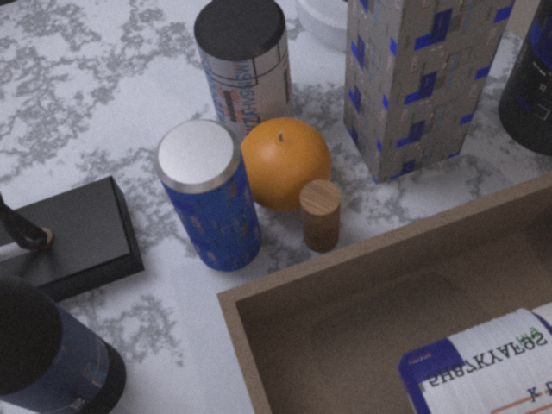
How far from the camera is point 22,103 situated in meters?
0.550

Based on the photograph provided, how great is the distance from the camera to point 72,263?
43.0cm

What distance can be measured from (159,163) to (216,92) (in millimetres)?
118

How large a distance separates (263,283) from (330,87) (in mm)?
233

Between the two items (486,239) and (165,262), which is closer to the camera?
(486,239)

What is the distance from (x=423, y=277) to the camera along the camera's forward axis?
436mm

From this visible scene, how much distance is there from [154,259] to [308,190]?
14.3 centimetres

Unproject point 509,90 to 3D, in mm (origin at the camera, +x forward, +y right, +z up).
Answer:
(472, 189, 94)

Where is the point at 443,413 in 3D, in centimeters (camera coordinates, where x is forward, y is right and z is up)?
(30.0, 8.7, -10.7)

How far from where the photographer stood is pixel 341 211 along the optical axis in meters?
0.470

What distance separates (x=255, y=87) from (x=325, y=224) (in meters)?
0.113

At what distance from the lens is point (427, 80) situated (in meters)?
0.377

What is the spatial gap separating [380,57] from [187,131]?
0.426 feet

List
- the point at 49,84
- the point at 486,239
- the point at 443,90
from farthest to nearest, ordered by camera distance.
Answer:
the point at 49,84
the point at 486,239
the point at 443,90

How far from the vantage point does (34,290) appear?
30.8cm

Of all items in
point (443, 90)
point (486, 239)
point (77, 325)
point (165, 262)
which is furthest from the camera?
point (165, 262)

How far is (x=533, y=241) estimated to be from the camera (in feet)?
1.451

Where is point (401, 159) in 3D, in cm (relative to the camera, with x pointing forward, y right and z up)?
(45.6, 9.8, 3.7)

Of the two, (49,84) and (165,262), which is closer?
(165,262)

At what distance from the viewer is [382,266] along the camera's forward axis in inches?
15.92

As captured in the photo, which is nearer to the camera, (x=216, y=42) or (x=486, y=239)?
(x=216, y=42)

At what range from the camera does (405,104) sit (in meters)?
0.392

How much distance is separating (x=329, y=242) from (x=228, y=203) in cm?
11.0
